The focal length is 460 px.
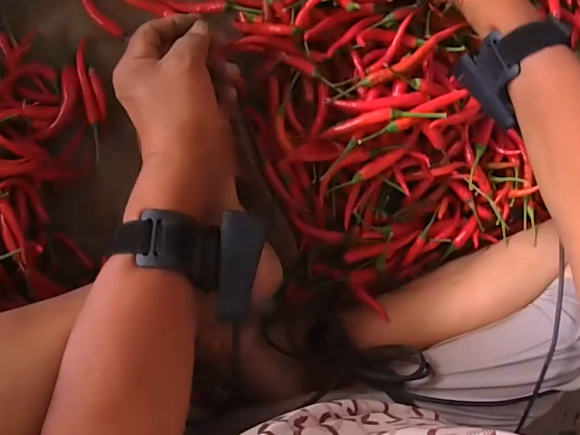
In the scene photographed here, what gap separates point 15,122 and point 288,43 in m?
0.25

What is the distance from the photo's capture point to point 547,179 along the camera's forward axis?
0.27 metres

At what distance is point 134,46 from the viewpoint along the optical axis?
0.981ft

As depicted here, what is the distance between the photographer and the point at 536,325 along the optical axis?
376mm

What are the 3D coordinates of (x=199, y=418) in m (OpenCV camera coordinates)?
(-0.093, 0.195, 0.415)

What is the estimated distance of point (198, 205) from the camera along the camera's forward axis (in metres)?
0.30

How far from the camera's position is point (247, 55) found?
39.4cm

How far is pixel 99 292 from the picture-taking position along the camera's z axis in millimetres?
252

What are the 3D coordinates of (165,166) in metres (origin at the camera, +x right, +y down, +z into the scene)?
(-0.079, -0.033, 0.282)

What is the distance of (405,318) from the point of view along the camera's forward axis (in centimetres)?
42.1

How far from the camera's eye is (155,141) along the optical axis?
28.7 cm

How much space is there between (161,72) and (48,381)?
0.680ft

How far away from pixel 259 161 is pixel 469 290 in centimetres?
22.5

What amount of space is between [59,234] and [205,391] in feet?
0.68

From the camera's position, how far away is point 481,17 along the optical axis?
0.28 meters

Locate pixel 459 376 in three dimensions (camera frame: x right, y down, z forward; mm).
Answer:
(154, 143, 379)
